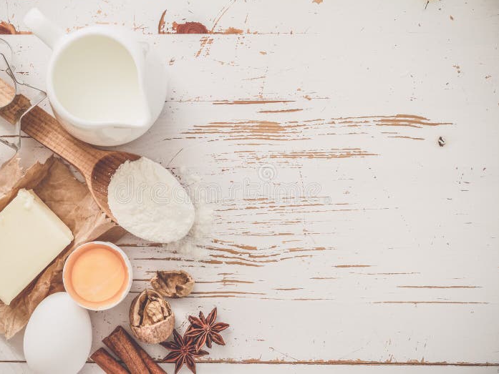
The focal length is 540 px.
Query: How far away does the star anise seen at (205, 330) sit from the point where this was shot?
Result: 37.6 centimeters
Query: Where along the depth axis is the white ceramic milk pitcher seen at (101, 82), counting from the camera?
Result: 34.0 centimeters
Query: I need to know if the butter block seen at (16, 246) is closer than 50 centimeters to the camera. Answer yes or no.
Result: yes
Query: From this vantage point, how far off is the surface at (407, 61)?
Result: 38.9 centimeters
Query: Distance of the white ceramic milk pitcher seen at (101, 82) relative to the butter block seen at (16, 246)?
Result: 12.3 centimeters
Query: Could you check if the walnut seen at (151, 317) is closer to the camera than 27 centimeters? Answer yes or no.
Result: no
